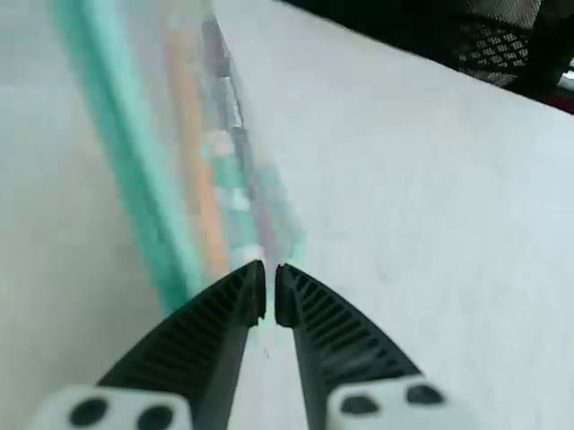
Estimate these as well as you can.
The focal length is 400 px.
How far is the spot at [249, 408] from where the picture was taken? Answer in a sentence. The camera's distance to the spot at [249, 408] comes out to 8.5 inches.
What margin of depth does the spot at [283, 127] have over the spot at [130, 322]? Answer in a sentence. The distance from the camera to the spot at [283, 127] minus the distance to the spot at [130, 322] comes out to 4.4 inches.
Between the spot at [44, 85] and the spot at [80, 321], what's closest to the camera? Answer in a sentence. For the spot at [44, 85] versus the spot at [80, 321], closer to the camera is the spot at [80, 321].
